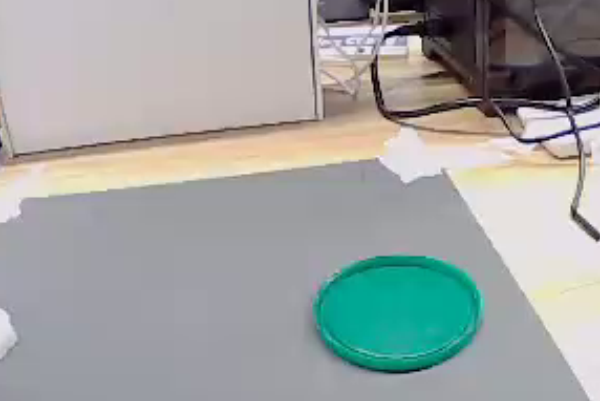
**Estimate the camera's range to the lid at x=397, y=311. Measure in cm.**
Around 29.5cm.

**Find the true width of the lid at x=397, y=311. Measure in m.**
I'd put it at 0.083m.

